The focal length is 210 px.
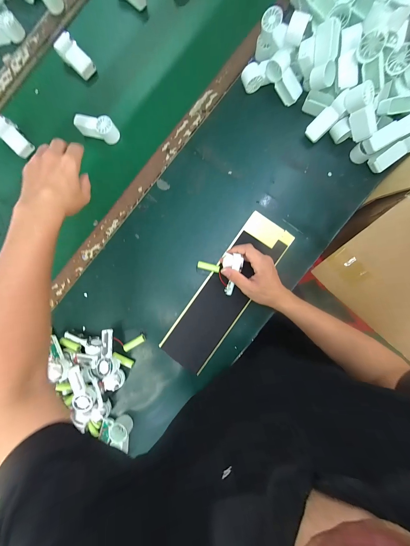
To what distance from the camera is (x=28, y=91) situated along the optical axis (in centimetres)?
52.8

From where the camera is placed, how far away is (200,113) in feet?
1.593

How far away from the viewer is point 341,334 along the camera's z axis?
0.383 meters

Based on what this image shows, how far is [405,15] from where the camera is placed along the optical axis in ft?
1.292

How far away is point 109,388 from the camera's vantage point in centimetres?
44.7

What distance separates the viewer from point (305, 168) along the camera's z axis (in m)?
0.475

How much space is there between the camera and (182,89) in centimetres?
49.8

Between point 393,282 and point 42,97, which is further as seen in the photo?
point 42,97

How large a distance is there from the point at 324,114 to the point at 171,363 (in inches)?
24.66

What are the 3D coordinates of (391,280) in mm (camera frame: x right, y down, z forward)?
(375, 15, 416)

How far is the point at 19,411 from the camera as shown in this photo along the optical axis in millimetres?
240

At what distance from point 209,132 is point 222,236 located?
24.9 centimetres

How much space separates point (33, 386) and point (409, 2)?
863 mm

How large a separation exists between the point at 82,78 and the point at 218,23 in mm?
357

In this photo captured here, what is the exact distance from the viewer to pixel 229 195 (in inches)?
18.58

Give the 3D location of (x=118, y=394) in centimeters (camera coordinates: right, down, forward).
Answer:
(-20.3, 28.5, 48.6)

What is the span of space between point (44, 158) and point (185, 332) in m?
0.398

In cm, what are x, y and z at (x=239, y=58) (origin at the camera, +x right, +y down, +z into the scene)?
(7.9, -49.8, 48.1)

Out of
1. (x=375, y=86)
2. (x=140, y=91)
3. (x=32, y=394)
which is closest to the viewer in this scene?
(x=32, y=394)

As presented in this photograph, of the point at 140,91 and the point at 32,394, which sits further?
the point at 140,91

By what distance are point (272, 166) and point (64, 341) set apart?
0.619m

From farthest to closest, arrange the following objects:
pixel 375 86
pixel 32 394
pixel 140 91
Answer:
pixel 140 91, pixel 375 86, pixel 32 394

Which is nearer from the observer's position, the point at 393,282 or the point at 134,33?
the point at 393,282
